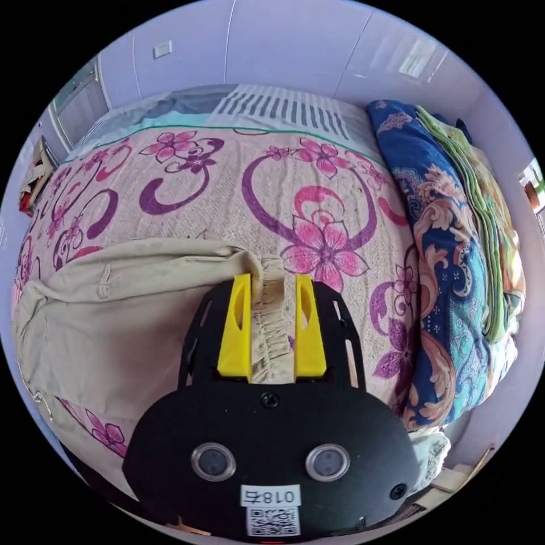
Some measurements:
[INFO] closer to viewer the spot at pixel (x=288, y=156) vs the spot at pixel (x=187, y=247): The spot at pixel (x=187, y=247)
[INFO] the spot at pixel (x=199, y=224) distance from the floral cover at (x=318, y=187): 182mm
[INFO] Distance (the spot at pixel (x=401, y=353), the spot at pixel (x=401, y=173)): 350mm
